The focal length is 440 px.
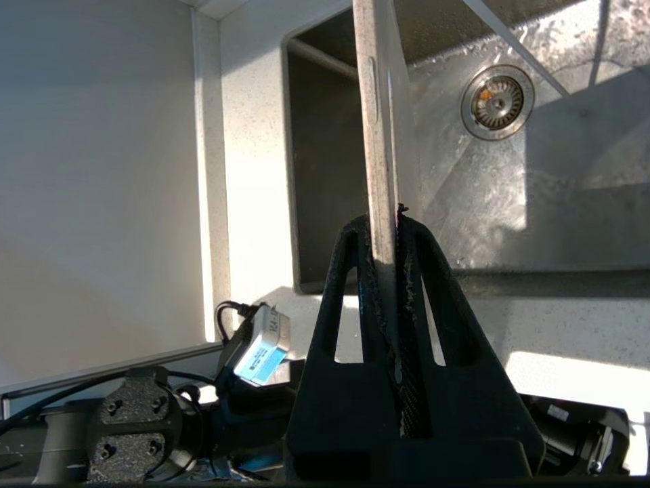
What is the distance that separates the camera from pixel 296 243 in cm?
73.7

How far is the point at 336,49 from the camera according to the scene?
31.08 inches

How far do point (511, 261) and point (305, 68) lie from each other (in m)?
0.508

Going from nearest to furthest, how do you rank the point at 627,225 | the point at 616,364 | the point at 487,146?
1. the point at 616,364
2. the point at 627,225
3. the point at 487,146

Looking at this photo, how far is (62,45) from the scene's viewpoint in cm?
70.4

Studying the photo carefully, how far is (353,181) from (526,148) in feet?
1.099

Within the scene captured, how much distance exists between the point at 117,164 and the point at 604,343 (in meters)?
0.765

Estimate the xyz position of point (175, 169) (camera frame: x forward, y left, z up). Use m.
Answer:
(0.856, 0.288, 0.146)

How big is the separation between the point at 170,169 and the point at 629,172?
0.778 meters

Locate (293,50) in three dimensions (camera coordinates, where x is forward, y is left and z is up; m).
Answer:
(0.781, 0.054, 0.347)

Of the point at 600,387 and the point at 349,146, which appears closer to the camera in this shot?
the point at 600,387

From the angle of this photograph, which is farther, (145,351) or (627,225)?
(145,351)

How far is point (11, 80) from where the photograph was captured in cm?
65.0

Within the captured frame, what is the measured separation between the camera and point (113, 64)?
76.7cm

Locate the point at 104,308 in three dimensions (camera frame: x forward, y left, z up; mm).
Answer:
(745, 370, -109)

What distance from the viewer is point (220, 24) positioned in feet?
2.880

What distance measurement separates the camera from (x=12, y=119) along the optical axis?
65.1 cm

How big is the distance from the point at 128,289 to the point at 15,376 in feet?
0.669

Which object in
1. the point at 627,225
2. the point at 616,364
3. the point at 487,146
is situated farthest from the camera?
the point at 487,146

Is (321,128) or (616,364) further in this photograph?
(321,128)

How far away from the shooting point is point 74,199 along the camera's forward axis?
2.340 ft

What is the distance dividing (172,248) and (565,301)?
68.2 centimetres

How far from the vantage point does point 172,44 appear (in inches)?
33.64
